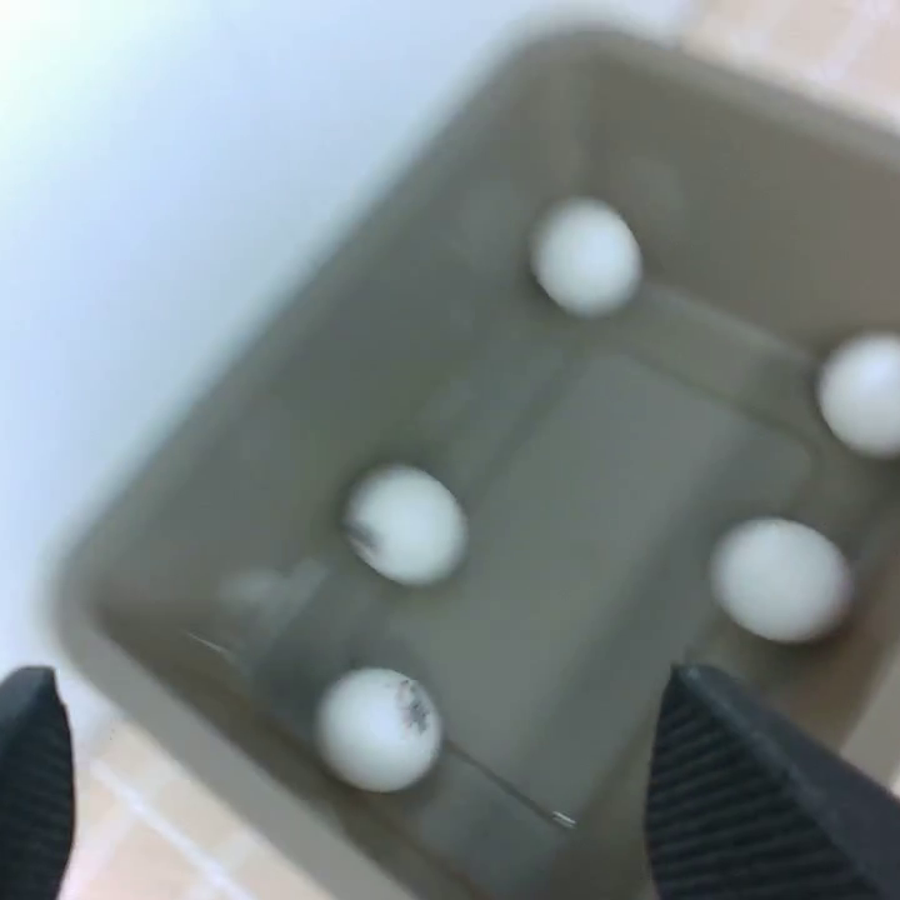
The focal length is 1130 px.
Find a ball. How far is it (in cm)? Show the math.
Position in the image: (776, 570)
Edge pixels: (761, 637), (799, 524)
Apparent span = sqrt((799 - 761)**2 + (637 - 524)**2) = 119 px
Actual span ~ 4.1 cm
Distance = focal length * actual span / apparent span = 1130 * 4.1 / 119 = 38.9 cm
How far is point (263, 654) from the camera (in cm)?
42.9
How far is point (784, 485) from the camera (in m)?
0.432
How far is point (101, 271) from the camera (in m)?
0.307
